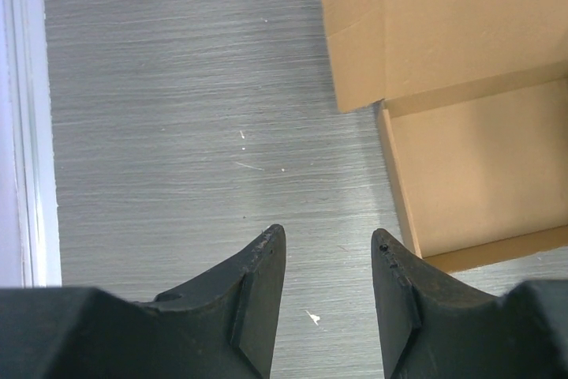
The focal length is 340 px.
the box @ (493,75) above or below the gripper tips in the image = above
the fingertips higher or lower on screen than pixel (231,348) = higher
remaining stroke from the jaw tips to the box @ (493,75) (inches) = 9.8
